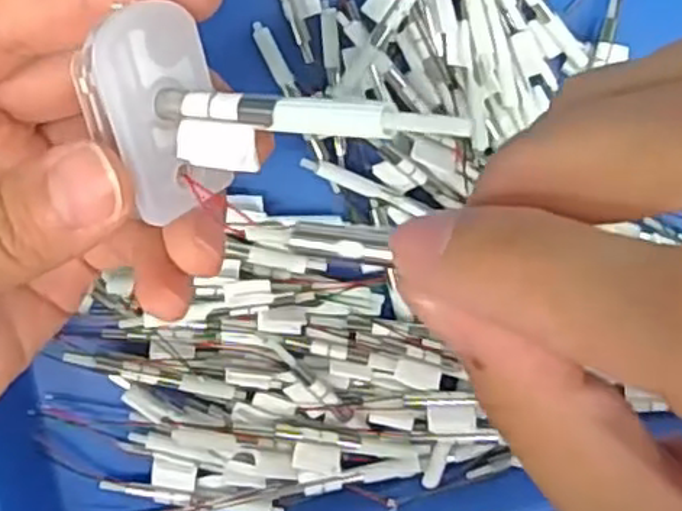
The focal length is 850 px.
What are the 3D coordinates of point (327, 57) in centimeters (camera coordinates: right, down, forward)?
(-0.5, -6.4, 26.7)

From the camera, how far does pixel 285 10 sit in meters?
0.26

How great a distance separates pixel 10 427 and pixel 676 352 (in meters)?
0.23

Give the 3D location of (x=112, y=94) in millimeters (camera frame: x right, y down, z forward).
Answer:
(-37, -26, 134)

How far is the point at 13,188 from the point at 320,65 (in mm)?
146

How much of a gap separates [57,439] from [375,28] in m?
0.17

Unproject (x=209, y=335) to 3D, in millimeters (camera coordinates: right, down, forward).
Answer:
(-44, 25, 278)

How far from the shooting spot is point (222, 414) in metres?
0.28

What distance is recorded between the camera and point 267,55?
26.5 centimetres

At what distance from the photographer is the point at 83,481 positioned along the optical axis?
0.937 feet

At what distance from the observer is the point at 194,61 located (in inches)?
5.67

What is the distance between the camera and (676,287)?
3.84 inches

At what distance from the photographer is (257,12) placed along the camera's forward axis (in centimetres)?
26.2

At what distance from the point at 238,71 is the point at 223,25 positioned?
0.051 ft

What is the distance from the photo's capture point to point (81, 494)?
28.5 cm

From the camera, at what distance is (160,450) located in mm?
280
